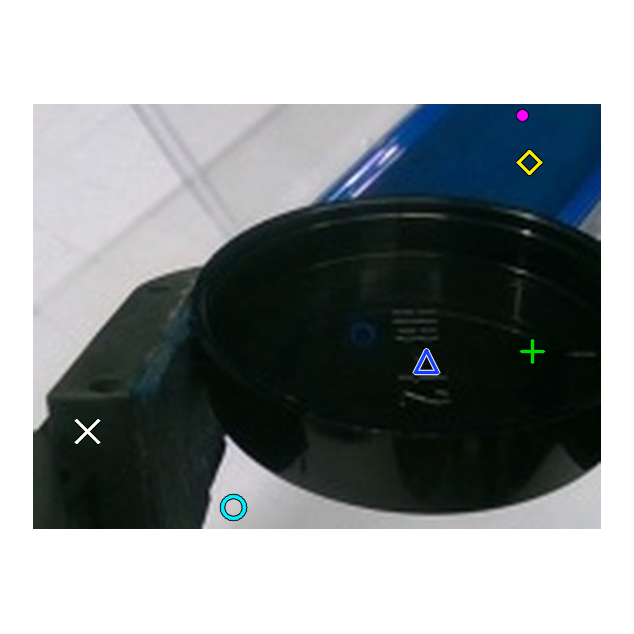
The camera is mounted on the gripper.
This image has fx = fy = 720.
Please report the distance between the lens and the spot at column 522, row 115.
The spot at column 522, row 115 sits about 27.1 cm away.
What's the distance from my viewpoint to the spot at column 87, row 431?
About 7.2 cm.
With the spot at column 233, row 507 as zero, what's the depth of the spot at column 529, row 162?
By about 4.7 cm.
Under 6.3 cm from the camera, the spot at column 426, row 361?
no
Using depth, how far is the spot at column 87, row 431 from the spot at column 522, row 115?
They're about 23.9 cm apart.
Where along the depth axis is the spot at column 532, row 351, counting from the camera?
Maybe 9.1 cm.
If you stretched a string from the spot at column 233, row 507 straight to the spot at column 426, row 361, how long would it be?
12.9 cm or so.
